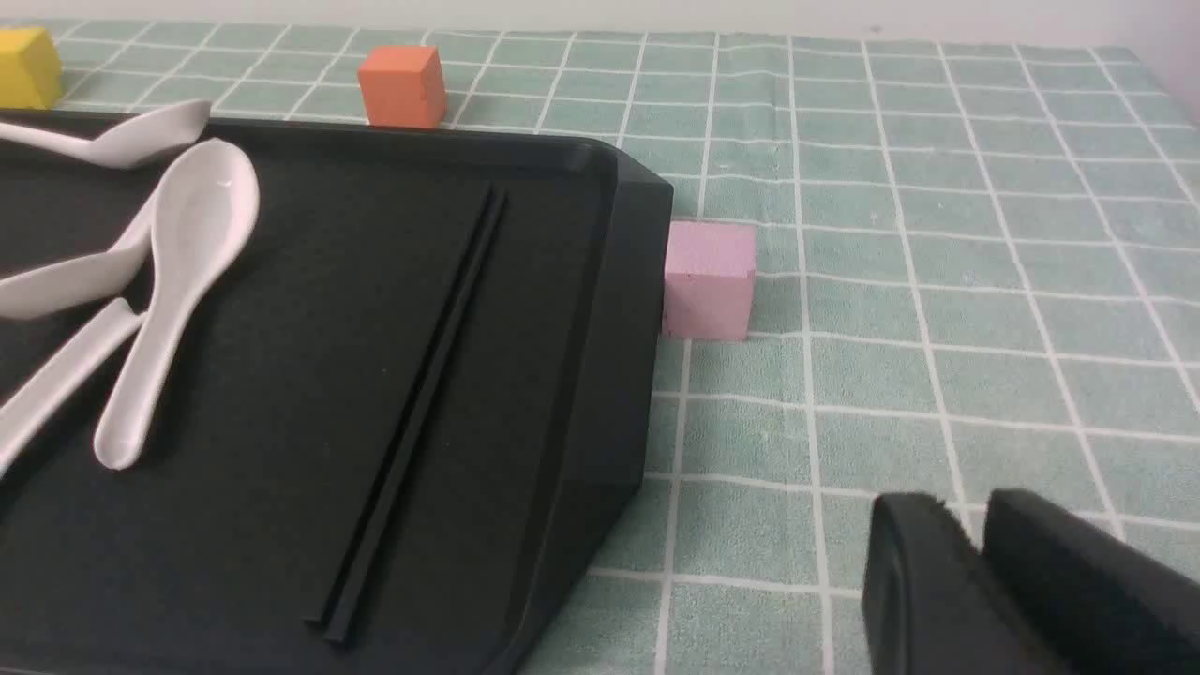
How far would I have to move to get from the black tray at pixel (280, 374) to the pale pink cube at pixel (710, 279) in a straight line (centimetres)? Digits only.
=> 16.4
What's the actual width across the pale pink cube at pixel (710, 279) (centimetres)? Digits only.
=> 3.3
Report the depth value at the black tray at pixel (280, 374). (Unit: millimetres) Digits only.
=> 319
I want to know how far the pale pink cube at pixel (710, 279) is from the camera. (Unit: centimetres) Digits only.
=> 31.2
